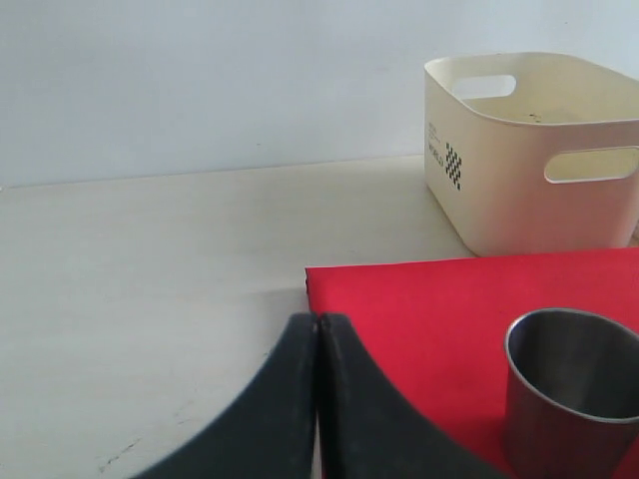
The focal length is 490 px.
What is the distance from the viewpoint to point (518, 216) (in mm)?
435

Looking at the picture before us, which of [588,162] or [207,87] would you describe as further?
[207,87]

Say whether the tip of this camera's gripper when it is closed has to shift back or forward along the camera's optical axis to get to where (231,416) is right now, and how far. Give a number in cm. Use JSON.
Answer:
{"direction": "back", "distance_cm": 4.7}

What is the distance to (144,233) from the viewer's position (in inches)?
21.25

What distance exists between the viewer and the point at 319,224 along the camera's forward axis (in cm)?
54.3

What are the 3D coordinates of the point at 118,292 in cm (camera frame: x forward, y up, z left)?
(44.9, -6.9, 18.1)

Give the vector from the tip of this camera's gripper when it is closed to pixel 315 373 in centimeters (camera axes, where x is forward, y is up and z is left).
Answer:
(-2.6, 0.2, 0.2)

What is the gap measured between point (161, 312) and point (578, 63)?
52.7 cm

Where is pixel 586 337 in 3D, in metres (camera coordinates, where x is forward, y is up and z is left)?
(0.281, -0.068, -0.152)

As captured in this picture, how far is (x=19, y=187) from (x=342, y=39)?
457 mm

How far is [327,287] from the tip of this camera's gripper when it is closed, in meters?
0.297

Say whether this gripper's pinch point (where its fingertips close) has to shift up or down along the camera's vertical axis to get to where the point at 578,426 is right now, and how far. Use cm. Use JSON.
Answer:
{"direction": "down", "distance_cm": 6.6}

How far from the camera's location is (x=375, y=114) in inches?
26.11

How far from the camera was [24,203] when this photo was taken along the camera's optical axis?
614mm

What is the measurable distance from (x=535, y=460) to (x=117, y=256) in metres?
0.408

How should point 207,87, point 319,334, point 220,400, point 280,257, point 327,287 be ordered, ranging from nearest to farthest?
point 319,334, point 220,400, point 327,287, point 280,257, point 207,87

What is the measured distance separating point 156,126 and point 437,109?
349 mm

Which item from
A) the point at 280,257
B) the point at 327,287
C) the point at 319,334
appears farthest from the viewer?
the point at 280,257

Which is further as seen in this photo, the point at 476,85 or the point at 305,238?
the point at 476,85

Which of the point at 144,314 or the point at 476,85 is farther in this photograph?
the point at 476,85

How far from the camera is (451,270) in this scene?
42.8 cm

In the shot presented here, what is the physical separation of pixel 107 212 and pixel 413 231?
1.170 feet

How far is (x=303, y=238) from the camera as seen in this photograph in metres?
0.518

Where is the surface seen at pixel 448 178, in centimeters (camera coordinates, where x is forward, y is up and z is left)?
(51.7, 4.1, -13.8)

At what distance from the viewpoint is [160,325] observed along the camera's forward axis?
409 mm

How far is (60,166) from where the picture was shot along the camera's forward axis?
25.06 inches

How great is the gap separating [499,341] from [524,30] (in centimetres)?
44.8
